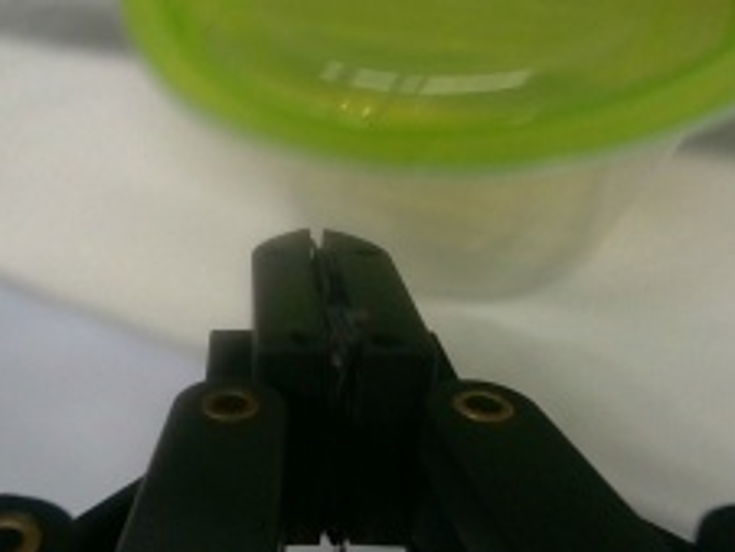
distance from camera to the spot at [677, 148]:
165 mm
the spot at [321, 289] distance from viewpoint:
93 mm
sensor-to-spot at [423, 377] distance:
79 mm
